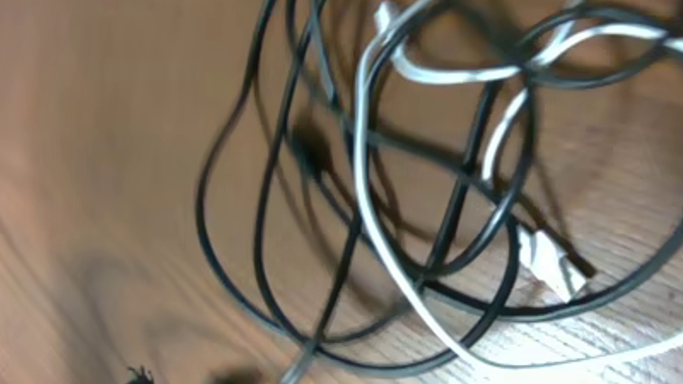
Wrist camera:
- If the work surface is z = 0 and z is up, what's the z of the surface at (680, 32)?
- 0 centimeters.
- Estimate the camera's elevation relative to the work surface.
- 20 centimeters.
